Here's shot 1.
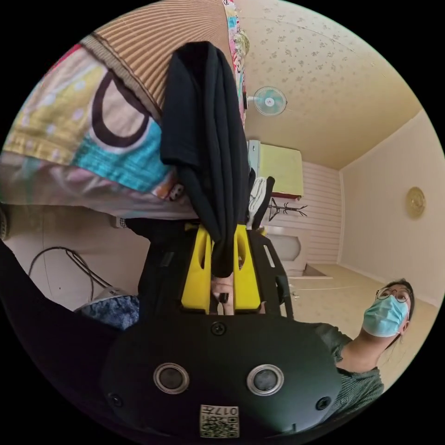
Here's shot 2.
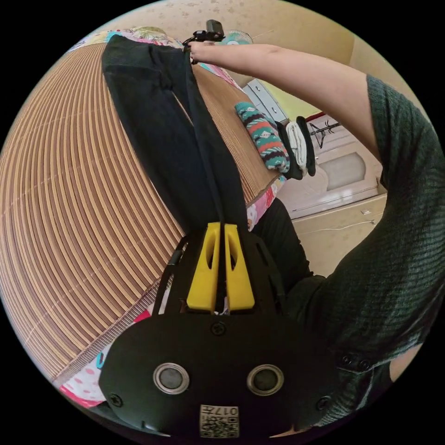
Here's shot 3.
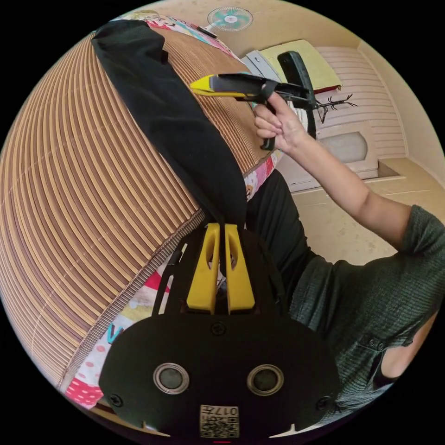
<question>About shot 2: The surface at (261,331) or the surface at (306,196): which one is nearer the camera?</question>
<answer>the surface at (261,331)</answer>
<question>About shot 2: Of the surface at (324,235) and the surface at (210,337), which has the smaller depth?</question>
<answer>the surface at (210,337)</answer>
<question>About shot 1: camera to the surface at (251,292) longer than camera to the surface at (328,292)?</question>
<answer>no</answer>
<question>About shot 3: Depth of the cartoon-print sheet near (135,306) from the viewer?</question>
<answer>0.3 feet</answer>
